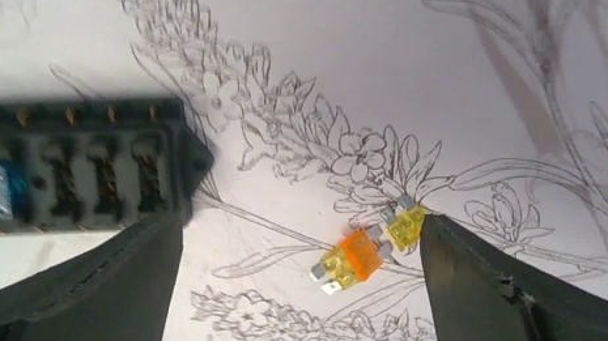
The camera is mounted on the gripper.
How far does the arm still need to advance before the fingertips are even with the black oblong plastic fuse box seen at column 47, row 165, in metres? Roughly 0.03 m.
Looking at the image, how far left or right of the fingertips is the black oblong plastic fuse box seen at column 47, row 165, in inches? 3 in left.
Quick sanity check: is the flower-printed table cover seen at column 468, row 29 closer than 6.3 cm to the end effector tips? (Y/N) N.
